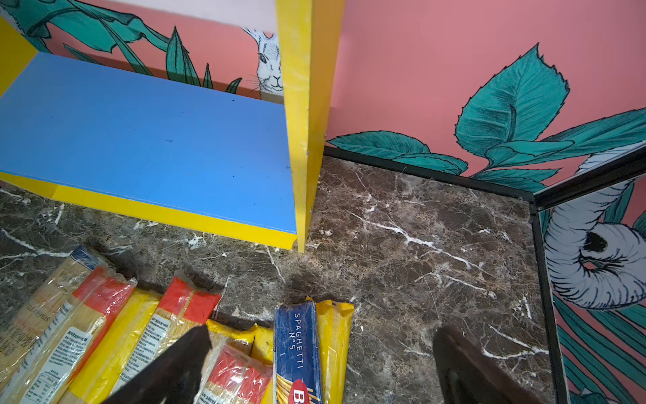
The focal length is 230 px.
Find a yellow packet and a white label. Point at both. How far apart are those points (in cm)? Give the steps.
Yellow packet: at (91, 388), depth ≈ 33.0 cm
White label: at (142, 357), depth ≈ 34.4 cm
Offset across the image ≈ 7.3 cm
Depth offset = 34.4 − 33.0 = 1.4 cm
Total distance = √(offset across the image² + depth offset²) = √(7.3² + 1.4²) = 7.4 cm
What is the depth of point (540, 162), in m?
0.483
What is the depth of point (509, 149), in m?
0.468
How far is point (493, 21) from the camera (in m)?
0.291
